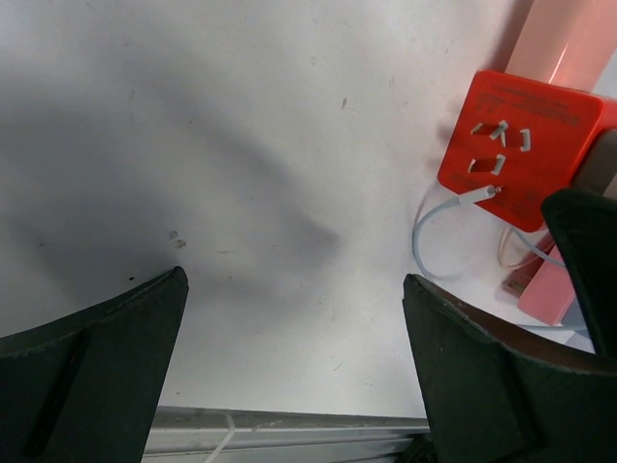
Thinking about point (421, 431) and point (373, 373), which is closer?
point (373, 373)

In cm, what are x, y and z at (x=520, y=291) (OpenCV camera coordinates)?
(18.7, 5.3, 33.1)

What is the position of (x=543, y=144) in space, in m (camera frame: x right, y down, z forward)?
(0.100, -0.037, 0.160)

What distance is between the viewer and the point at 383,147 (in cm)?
17.4

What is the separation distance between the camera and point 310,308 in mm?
207

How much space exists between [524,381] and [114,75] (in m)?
0.121

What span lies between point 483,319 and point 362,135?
95mm

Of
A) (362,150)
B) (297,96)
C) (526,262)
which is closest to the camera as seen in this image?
(297,96)

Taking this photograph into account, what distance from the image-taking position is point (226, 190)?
14.2cm

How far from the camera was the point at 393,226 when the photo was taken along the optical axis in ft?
0.684

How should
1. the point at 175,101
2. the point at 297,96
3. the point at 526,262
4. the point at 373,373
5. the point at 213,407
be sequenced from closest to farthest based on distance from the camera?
the point at 175,101
the point at 297,96
the point at 213,407
the point at 373,373
the point at 526,262

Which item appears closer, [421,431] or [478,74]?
[478,74]

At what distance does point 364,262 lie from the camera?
0.211 m

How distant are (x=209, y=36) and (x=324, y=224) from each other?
9.4cm

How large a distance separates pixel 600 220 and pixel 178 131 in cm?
14.6

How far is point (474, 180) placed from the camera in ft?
0.617

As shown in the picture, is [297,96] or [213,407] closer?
[297,96]

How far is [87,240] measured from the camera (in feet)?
0.406

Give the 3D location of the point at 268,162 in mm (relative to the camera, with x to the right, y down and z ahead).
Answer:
(-15, -26, 145)

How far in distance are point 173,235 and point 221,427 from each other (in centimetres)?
13.9

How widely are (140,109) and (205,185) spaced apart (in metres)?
0.034

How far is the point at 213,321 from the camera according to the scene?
0.173 metres

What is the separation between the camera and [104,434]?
0.091m
